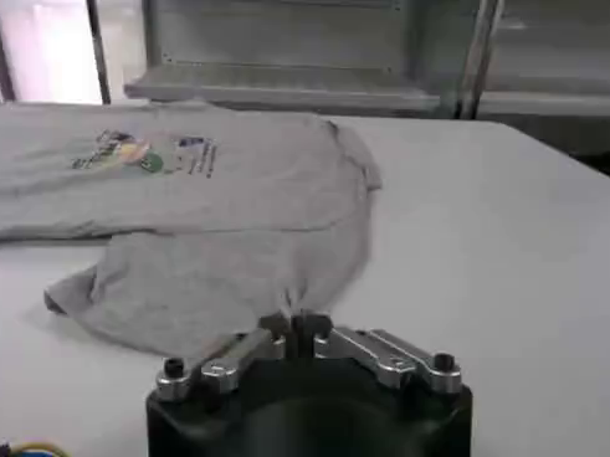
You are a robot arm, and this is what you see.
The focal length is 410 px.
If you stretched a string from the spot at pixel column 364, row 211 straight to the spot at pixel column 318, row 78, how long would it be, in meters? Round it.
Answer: about 1.07 m
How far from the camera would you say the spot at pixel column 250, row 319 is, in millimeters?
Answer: about 240 mm
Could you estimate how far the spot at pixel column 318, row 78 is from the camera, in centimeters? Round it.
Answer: about 133 cm
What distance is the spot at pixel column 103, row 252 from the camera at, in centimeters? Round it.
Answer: about 28 cm
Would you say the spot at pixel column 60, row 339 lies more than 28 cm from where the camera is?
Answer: no
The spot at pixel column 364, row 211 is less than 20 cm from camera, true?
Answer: no
